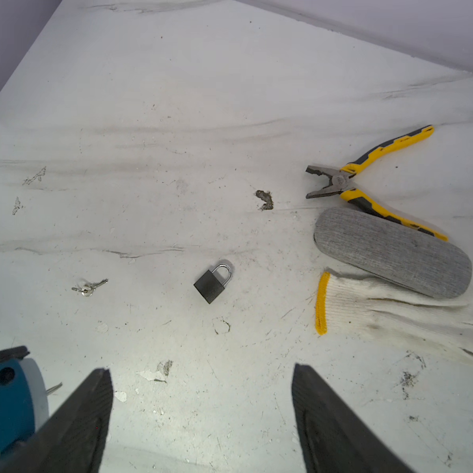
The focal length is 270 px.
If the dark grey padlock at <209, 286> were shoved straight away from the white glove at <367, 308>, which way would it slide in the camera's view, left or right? left
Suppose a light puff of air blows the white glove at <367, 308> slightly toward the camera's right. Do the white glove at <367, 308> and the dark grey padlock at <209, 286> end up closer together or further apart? further apart
